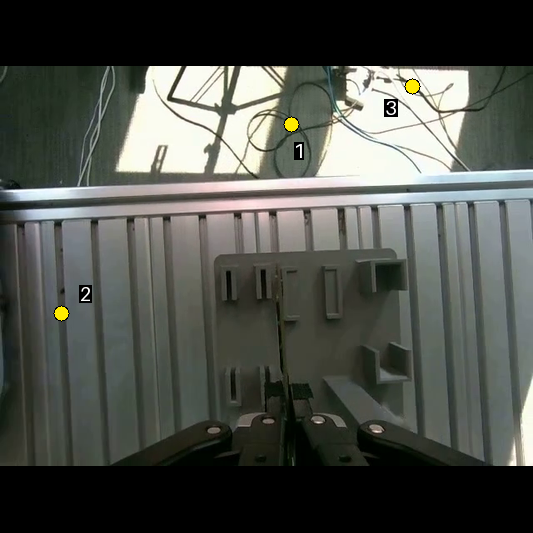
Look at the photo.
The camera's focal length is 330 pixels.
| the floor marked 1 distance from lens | 1.226 m |
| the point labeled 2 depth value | 0.363 m |
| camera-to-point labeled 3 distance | 1.260 m |
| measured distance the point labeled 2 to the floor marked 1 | 1.097 m |
